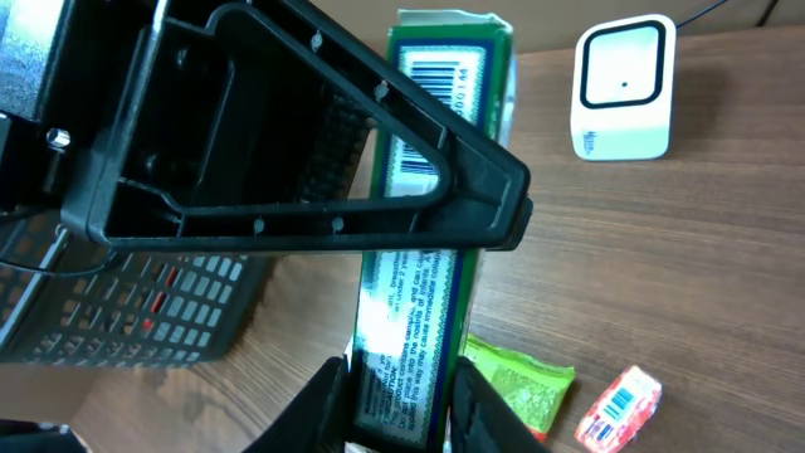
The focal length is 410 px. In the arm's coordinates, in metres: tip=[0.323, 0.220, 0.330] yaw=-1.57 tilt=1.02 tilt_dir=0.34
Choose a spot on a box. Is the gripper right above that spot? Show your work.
Box: pixel (415, 290)
Where the gripper would land: (397, 375)
Offset right in the image ≈ 0.013 m
Offset up in the image ≈ 0.014 m
Image right, in the arm's axes = (cos(yaw), sin(yaw)) = (cos(-1.57), sin(-1.57)) = (0.001, -1.000)
Image up, in the arm's axes = (-sin(yaw), cos(yaw)) = (1.000, 0.001)
Move = offset right * image right + offset up * image up = 0.013 * (0.001, -1.000) + 0.014 * (1.000, 0.001) = (0.014, -0.013) m
New position = tip + move = (0.323, 0.220) + (0.014, -0.013) = (0.337, 0.207) m
Distance to move = sqrt(0.014^2 + (-0.013)^2) = 0.019 m
Lined up (within 0.02 m)? 0.019 < 0.02, so yes
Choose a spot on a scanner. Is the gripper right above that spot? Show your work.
Scanner: pixel (619, 87)
Where the gripper would land: (397, 375)
Offset right in the image ≈ 0.103 m
Offset up in the image ≈ 0.301 m
Image right, in the arm's axes = (cos(yaw), sin(yaw)) = (cos(-1.57), sin(-1.57)) = (0.001, -1.000)
Image up, in the arm's axes = (-sin(yaw), cos(yaw)) = (1.000, 0.001)
Move = offset right * image right + offset up * image up = 0.103 * (0.001, -1.000) + 0.301 * (1.000, 0.001) = (0.301, -0.103) m
New position = tip + move = (0.323, 0.220) + (0.301, -0.103) = (0.624, 0.117) m
Distance to move = sqrt(0.301^2 + (-0.103)^2) = 0.318 m
Lined up (within 0.02 m)? 0.318 >= 0.02, so no
